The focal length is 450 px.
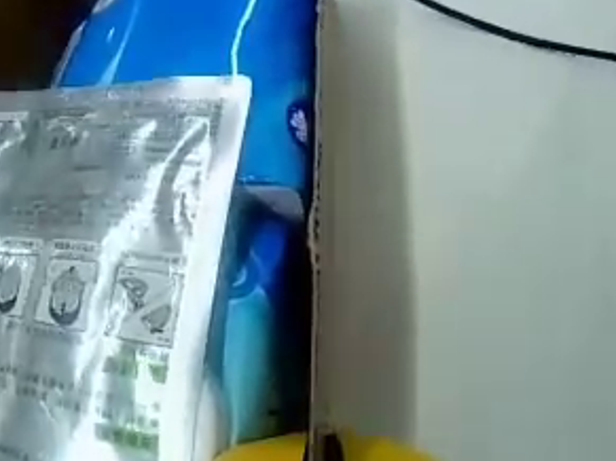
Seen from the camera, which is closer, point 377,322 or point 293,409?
point 293,409

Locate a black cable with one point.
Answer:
(521, 39)

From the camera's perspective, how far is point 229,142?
0.376ft

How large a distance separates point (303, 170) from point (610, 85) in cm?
17.8

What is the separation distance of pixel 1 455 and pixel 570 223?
0.21 m

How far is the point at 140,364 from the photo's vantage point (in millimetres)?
94

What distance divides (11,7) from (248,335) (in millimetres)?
187

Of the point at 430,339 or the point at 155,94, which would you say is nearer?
the point at 155,94

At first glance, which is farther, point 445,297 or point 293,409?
point 445,297

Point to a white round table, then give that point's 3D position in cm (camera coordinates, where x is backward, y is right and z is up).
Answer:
(542, 254), at (-15.6, 9.1, -0.9)

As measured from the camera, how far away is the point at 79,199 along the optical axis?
109 mm

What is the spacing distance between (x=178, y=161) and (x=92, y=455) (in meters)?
0.08

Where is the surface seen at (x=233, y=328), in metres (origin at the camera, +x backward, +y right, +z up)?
(-0.103, -0.018, -0.023)

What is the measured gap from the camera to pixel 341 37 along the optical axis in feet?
0.67

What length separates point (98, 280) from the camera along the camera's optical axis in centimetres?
10.1

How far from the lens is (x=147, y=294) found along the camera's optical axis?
0.10 m

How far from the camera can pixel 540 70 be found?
187 millimetres

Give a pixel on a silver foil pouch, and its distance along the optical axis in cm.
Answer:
(56, 339), 9.6 cm

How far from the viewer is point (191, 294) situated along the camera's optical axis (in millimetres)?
99

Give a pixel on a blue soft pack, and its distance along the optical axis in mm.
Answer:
[214, 11], 135 mm

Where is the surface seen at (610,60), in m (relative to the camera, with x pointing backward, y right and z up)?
(-0.188, 0.162, 0.093)
